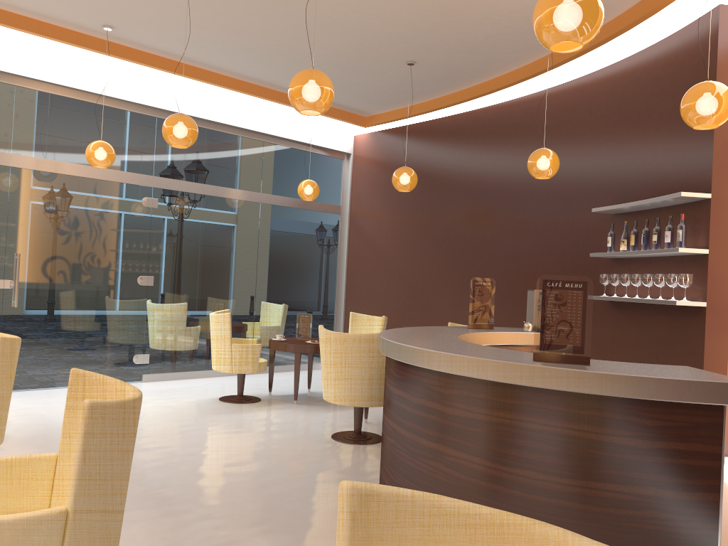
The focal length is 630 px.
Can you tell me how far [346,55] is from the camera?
7207mm

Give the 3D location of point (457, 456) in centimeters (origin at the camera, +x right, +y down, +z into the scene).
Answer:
(47, 91, 315)

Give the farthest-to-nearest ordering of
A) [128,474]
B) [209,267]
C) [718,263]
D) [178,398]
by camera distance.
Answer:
1. [209,267]
2. [178,398]
3. [718,263]
4. [128,474]

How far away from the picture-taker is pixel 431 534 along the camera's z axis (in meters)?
1.30

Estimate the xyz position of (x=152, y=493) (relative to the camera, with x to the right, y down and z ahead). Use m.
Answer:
(-1.37, 1.42, 4.07)

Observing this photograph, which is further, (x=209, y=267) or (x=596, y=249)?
(x=209, y=267)

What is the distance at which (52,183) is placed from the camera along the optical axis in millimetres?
7253

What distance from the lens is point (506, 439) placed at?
296 centimetres

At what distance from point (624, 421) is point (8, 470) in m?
2.53

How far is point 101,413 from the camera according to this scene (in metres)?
2.02

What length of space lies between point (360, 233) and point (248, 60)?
135 inches

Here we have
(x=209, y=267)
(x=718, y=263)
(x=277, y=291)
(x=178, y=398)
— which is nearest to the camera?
(x=718, y=263)

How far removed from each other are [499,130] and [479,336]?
13.5 ft

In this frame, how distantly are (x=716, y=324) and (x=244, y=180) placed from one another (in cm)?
626

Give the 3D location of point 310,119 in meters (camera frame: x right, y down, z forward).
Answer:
(-0.82, -2.36, 9.67)

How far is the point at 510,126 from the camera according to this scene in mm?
7884

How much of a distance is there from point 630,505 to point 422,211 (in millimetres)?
6661

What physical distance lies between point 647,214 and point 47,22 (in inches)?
252

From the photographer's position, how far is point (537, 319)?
302 centimetres

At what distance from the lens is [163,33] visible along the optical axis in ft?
22.3

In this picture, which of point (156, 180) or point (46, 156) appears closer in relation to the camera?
point (46, 156)

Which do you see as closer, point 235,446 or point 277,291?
point 235,446

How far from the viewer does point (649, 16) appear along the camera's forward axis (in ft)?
17.9
